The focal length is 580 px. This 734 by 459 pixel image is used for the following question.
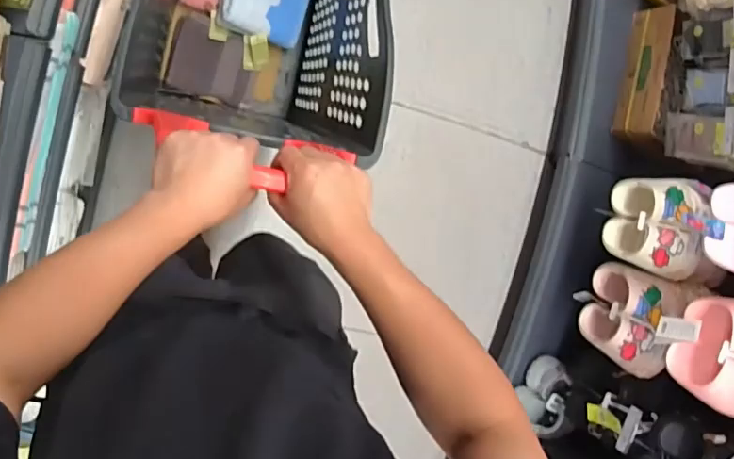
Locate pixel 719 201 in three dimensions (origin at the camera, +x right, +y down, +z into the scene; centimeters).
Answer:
(78.9, -4.6, 110.5)

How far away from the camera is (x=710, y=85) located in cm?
143.4

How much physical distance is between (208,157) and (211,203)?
1.73 inches

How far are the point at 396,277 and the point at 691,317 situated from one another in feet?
3.30

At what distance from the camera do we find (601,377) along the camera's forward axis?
1566 mm

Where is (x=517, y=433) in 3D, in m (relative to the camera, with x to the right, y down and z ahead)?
(0.131, 0.165, 0.448)

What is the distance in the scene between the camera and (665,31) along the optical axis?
1572 millimetres

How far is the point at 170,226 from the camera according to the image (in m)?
0.48

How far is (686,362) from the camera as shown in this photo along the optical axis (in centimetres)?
116.9

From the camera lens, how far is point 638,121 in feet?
5.37

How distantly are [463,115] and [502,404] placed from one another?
133.5 cm

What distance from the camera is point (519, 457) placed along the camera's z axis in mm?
439

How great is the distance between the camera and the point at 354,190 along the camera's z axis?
1.801 feet

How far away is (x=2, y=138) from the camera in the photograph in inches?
23.75

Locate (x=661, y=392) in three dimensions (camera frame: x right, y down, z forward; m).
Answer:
(0.845, 0.445, 1.422)
